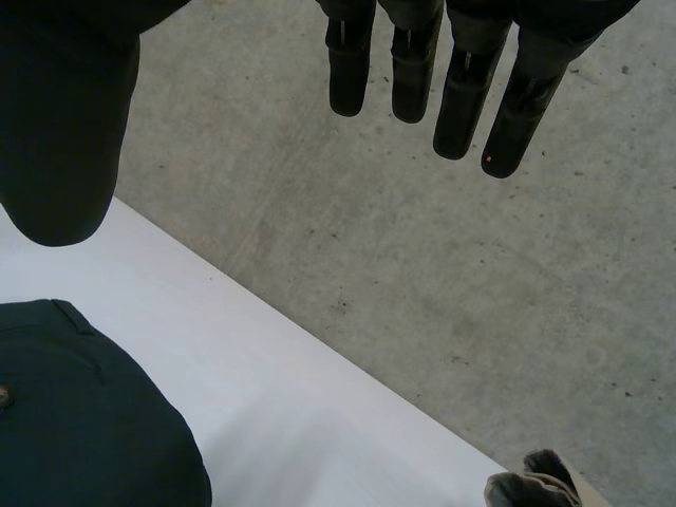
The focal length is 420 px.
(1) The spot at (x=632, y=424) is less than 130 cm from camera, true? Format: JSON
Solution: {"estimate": true}
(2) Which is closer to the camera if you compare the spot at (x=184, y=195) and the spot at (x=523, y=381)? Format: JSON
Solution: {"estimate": "spot at (x=523, y=381)"}
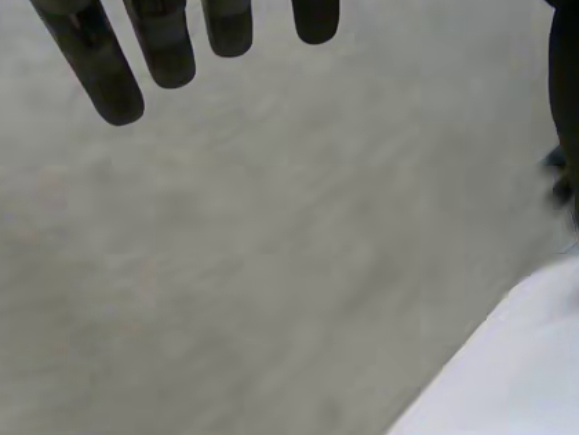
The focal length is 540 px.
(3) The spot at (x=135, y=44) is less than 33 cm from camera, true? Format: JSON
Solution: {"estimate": false}
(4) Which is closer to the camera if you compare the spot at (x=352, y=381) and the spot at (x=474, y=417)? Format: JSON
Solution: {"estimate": "spot at (x=474, y=417)"}
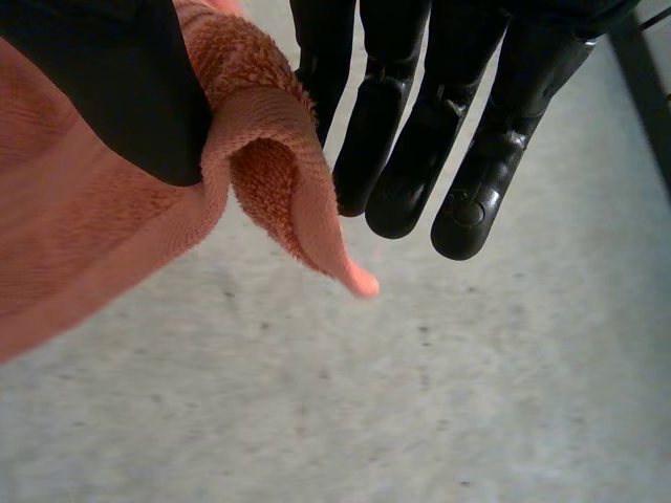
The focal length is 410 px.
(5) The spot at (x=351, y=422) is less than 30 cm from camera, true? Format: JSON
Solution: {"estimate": false}
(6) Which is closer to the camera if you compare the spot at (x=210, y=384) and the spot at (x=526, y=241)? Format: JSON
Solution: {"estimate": "spot at (x=210, y=384)"}
